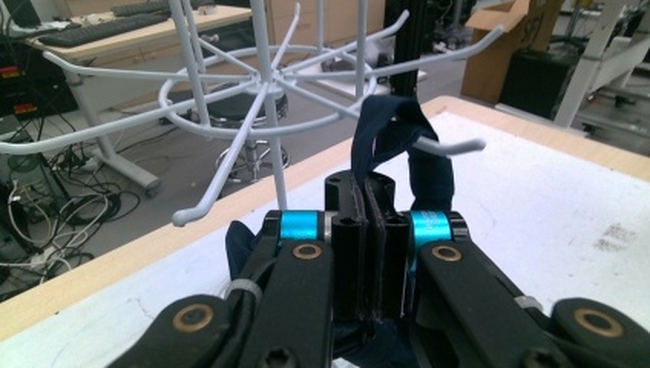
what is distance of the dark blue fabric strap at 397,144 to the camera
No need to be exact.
Estimated at 111mm.
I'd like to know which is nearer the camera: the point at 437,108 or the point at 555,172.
The point at 555,172, by the look of it.
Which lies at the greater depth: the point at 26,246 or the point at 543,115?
Looks like the point at 543,115.
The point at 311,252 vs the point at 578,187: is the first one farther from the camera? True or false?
False
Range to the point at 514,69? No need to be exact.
Approximately 1958mm.
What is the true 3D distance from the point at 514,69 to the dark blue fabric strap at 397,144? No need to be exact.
I'd say 2248mm.
